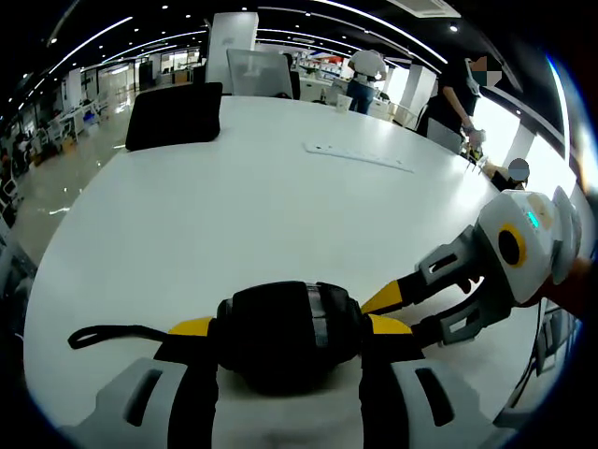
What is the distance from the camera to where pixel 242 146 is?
1.202ft

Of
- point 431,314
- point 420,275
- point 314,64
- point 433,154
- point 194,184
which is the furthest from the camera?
point 314,64

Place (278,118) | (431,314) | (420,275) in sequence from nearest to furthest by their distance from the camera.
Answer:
(420,275) < (431,314) < (278,118)

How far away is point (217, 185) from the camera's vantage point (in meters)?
0.267

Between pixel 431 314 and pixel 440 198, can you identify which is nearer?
pixel 431 314

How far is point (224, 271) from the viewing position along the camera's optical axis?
0.179 m

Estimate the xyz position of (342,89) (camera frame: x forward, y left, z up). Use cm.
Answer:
(220.0, -66.3, 194.0)

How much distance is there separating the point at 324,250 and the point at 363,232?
6.8 centimetres

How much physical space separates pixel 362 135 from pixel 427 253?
47.6 centimetres

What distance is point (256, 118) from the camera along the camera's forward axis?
1.700 feet

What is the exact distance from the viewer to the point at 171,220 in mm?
208

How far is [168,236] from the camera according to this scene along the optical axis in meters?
0.192

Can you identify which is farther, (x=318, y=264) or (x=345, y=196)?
(x=345, y=196)

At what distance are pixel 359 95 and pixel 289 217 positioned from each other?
2.269 meters

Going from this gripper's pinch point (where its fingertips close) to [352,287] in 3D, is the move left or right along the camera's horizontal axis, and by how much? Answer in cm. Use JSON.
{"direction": "right", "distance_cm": 5.6}

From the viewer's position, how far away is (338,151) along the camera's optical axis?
42.6cm

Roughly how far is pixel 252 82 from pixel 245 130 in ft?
2.251

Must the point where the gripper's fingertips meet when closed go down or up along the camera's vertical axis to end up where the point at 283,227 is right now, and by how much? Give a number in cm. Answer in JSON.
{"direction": "up", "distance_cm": 5.9}

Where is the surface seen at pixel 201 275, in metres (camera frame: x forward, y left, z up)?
(0.171, 0.091, -0.046)

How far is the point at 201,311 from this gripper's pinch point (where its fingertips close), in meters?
0.092

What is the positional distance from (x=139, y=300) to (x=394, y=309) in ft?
0.770

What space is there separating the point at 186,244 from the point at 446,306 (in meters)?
0.328

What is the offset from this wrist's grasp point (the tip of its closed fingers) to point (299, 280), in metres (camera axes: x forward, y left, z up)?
(0.073, -0.001, 0.007)

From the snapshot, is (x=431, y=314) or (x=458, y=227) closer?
(x=431, y=314)

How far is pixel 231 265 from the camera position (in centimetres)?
18.6

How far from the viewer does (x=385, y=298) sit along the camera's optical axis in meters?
0.147

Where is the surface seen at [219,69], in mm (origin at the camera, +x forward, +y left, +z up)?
(2487, 1368, 2847)
